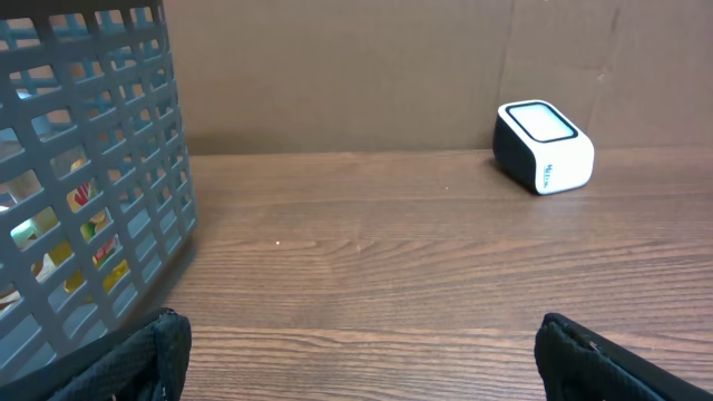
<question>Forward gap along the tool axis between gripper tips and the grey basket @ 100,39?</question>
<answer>The grey basket @ 100,39: 7.2 in.</answer>
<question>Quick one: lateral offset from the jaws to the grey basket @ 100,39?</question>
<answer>About 6.5 in to the left.</answer>
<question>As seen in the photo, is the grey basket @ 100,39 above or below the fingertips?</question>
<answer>In the photo, the grey basket @ 100,39 is above the fingertips.</answer>
